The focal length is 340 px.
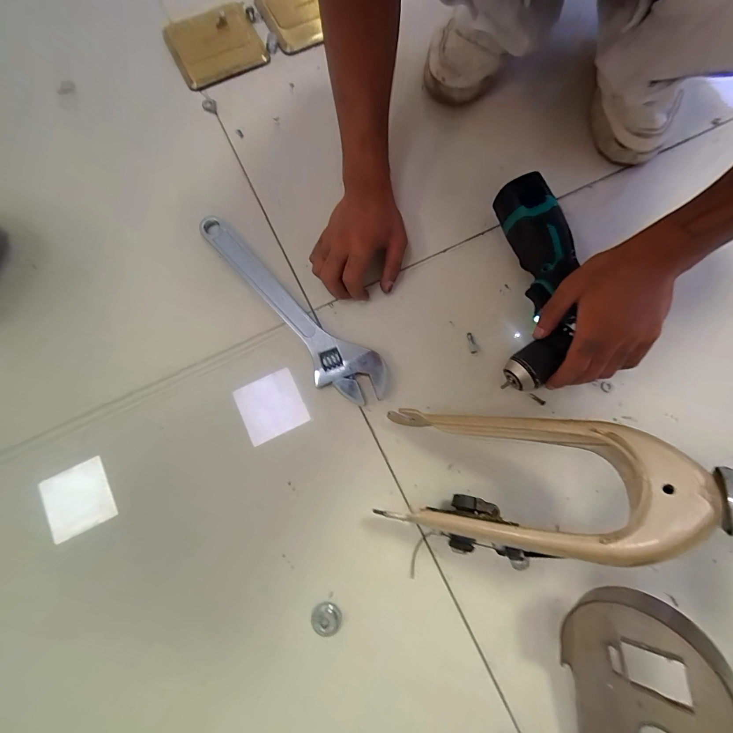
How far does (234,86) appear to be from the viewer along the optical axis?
1.518 ft

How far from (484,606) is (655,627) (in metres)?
0.134

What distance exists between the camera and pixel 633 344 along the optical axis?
0.316 meters

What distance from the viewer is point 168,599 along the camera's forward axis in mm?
347

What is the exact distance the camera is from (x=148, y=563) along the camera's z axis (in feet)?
1.124

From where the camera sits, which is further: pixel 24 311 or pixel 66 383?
pixel 24 311

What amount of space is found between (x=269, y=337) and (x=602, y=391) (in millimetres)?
377

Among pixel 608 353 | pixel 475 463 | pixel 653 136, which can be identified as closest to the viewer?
pixel 608 353

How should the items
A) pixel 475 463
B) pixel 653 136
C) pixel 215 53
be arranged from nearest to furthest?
1. pixel 475 463
2. pixel 653 136
3. pixel 215 53

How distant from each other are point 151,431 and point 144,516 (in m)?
0.084

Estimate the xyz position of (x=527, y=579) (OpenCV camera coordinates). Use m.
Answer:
(0.155, 0.206, 0.332)

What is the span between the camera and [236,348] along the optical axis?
38.9 cm

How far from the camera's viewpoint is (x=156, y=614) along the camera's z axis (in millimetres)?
343

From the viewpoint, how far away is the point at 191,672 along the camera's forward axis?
34.2 cm

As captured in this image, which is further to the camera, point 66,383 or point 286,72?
point 286,72

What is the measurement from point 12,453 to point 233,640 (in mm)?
303

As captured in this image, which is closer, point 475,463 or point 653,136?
point 475,463

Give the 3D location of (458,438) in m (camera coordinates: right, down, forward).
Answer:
(0.099, 0.077, 0.369)

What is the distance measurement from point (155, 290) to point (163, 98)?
0.260 m

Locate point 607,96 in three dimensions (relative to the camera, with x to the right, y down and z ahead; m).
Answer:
(0.294, -0.329, 0.419)

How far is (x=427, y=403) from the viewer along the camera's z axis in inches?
14.76

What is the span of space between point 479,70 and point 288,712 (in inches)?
29.13

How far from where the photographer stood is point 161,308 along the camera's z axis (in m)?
0.427
